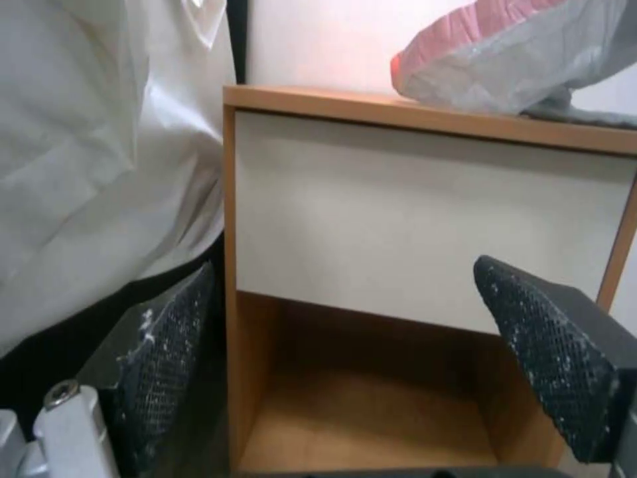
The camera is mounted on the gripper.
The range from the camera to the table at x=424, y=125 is 28.9 centimetres.
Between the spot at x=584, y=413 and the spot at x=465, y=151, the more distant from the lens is the spot at x=465, y=151.
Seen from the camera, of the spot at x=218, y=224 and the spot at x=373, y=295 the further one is the spot at x=218, y=224.
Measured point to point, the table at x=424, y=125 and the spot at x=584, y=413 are 24.1 centimetres apart.
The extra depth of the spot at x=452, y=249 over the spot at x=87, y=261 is 7.9 centimetres.
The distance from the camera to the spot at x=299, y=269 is 35.5 centimetres.
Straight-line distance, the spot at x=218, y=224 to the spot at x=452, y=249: 28.8 centimetres.
